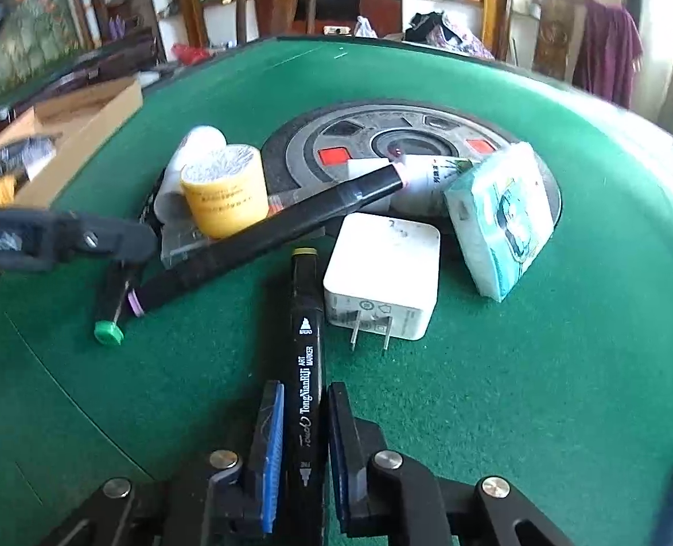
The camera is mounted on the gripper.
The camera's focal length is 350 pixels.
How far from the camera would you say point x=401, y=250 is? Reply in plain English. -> In camera coordinates, point x=401, y=250 has a depth of 5.8 inches.
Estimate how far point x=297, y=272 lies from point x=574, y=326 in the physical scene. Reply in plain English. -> Between point x=574, y=326 and point x=297, y=272, the distance is 5.4 inches.
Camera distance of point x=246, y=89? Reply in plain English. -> From where the picture was taken, point x=246, y=89 is about 14.8 inches away.
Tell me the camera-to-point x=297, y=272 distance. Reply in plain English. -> Along the camera's viewing axis, point x=297, y=272 is 6.0 inches out.
